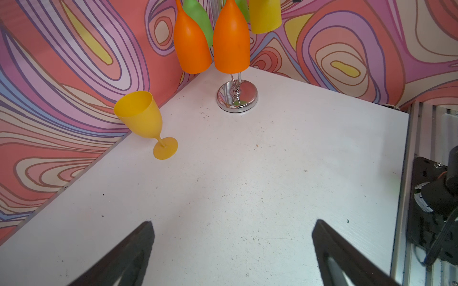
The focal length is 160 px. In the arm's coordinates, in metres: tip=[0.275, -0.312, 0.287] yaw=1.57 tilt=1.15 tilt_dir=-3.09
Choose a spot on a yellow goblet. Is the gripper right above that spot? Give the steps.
Yellow goblet: at (143, 119)
Where the gripper would land: (243, 264)
Offset right in the image ≈ -0.196 m
Offset up in the image ≈ 0.231 m
Image right, in the arm's axes = (cos(yaw), sin(yaw)) = (cos(1.57), sin(1.57)) = (0.001, 1.000)
Image up, in the arm's axes = (-sin(yaw), cos(yaw)) = (-1.000, 0.001)
Move = offset right · image right + offset up · image up = -0.196 · (0.001, 1.000) + 0.231 · (-1.000, 0.001) = (-0.231, -0.196) m
Target = tip + move = (0.275, -0.312) + (-0.231, -0.196) = (0.044, -0.508) m
Distance to move = √((-0.231)² + (-0.196)²) = 0.303 m
Lined up (within 0.02 m)? 0.303 ≥ 0.02, so no
